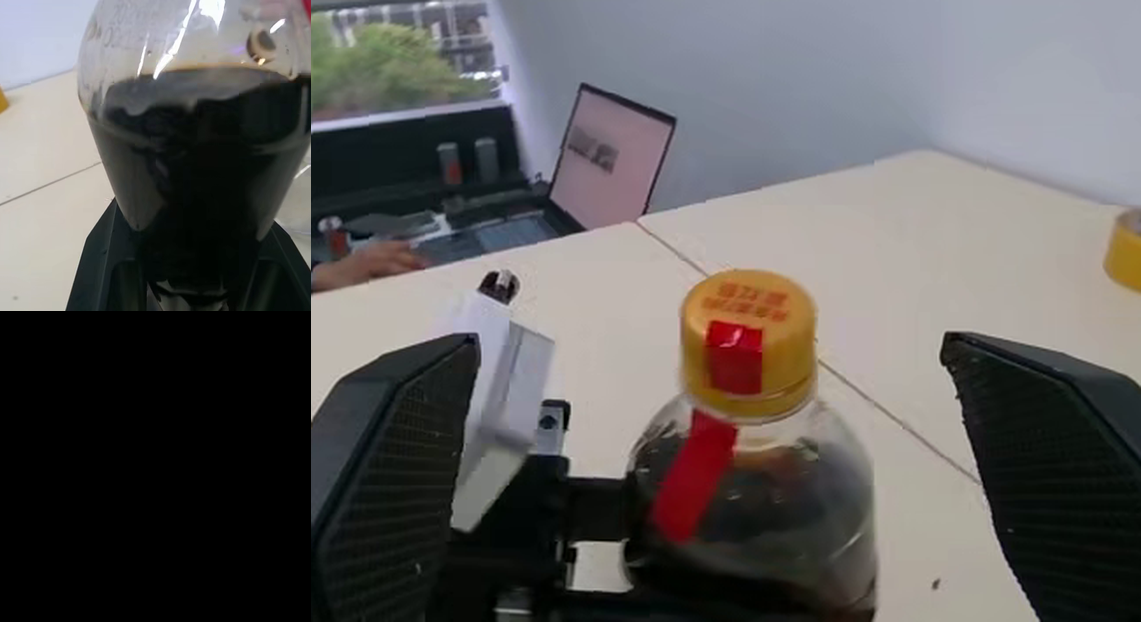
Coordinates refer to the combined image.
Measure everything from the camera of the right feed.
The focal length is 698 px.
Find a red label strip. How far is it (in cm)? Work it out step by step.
Pixel: (699, 474)
Edges: (671, 469), (715, 488)
Size in pixels = sqrt((715 - 671)**2 + (488 - 469)**2) = 48 px
Actual size ~ 1.1 cm
Distance from the camera = focal length * actual size / size in pixels = 698 * 1.1 / 48 = 16.0 cm
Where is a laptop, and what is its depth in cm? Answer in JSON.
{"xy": [588, 166], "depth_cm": 103.0}
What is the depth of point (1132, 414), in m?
0.07
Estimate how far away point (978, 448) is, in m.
0.10
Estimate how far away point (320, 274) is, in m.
0.86
